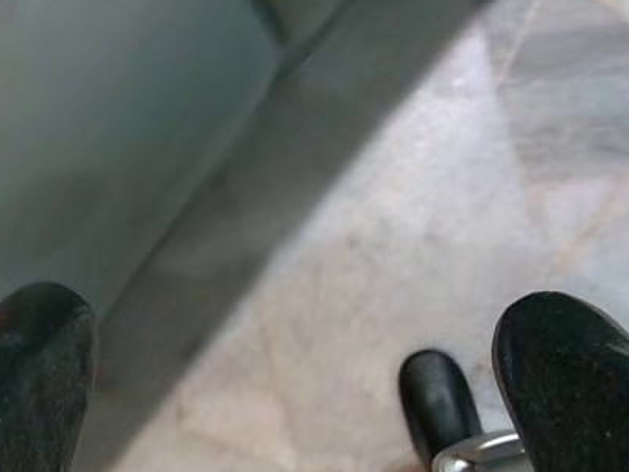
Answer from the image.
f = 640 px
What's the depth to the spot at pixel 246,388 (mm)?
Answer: roughly 669 mm
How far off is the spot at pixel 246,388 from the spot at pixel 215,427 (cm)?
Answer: roughly 5.6 cm
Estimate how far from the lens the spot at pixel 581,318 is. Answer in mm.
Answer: roughly 91 mm
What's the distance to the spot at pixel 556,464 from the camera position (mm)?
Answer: roughly 86 mm
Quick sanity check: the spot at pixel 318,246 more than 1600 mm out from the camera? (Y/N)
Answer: N
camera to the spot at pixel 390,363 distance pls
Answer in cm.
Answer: roughly 65.6 cm
